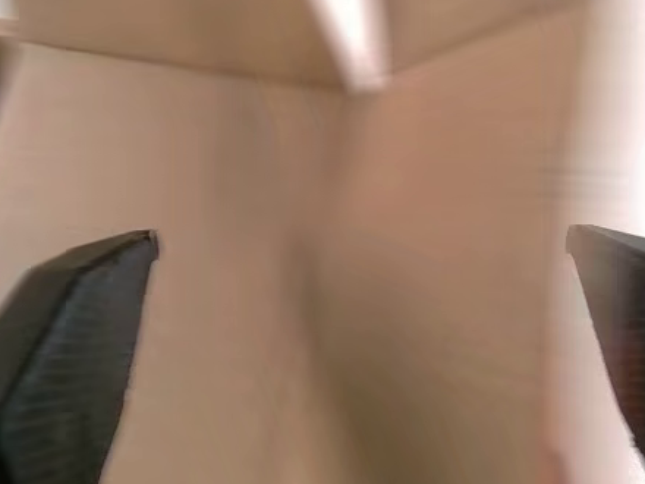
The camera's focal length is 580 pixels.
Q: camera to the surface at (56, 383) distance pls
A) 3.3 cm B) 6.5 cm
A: B)
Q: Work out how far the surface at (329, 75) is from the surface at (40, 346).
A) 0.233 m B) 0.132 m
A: B)
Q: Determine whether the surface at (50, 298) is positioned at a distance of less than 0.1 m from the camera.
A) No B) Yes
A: B)
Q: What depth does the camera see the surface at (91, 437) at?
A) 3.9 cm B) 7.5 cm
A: B)
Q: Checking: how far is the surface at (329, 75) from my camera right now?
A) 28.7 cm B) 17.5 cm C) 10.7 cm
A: B)
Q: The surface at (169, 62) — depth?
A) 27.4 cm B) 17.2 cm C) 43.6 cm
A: B)
